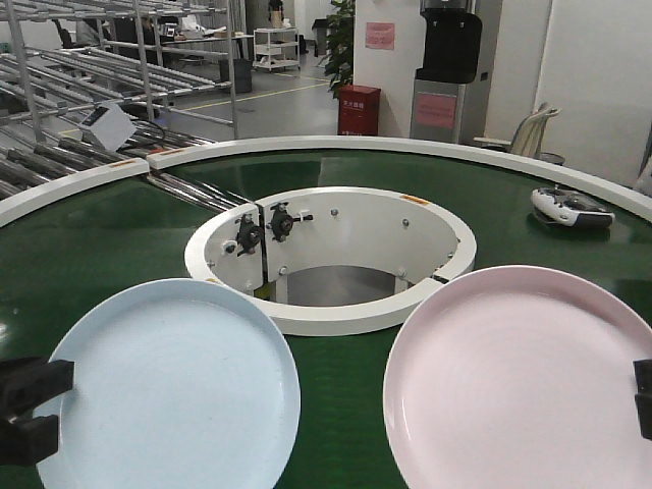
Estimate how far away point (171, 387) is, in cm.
38.1
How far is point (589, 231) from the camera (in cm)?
120.7
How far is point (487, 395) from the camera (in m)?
0.345
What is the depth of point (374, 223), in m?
1.365
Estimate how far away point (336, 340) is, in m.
0.830
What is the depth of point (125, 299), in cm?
38.4
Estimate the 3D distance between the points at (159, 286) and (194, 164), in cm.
137.3
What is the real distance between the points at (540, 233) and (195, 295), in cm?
105.3
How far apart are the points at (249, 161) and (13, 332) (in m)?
1.062
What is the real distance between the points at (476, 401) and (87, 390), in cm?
28.2
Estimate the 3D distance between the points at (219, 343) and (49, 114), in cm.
210.0
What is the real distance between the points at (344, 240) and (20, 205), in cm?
84.6
